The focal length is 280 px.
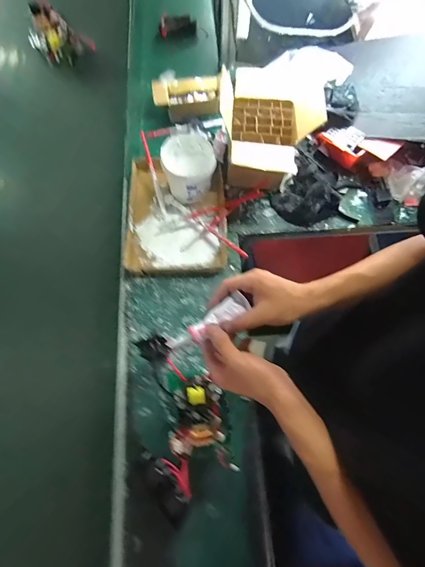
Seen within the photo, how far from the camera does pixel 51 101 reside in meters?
0.93

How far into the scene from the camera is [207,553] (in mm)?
516

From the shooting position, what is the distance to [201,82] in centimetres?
80.8

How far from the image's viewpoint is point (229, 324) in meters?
0.38

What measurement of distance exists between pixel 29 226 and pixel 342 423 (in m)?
1.14

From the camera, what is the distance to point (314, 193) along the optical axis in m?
0.69

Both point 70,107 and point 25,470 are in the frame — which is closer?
point 25,470

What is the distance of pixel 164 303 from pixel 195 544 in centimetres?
46.3

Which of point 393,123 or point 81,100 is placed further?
point 81,100

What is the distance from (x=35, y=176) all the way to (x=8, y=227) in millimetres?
206

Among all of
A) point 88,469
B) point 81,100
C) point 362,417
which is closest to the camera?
point 362,417

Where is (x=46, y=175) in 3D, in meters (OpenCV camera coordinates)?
(-0.601, -0.391, 1.020)

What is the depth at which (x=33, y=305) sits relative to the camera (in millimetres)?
991

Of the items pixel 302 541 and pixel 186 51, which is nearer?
pixel 302 541

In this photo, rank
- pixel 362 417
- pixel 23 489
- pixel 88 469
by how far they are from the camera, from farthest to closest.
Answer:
pixel 88 469 → pixel 23 489 → pixel 362 417

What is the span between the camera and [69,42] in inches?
35.45

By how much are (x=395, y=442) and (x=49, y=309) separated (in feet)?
3.49

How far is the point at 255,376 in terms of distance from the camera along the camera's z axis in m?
0.34

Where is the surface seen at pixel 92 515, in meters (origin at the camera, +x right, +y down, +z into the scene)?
(-0.287, 0.554, 0.674)

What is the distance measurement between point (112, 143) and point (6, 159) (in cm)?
36.1

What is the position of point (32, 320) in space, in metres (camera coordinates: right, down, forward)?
(-0.617, 0.128, 0.967)

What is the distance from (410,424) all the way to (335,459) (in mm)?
89

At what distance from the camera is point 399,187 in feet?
2.36
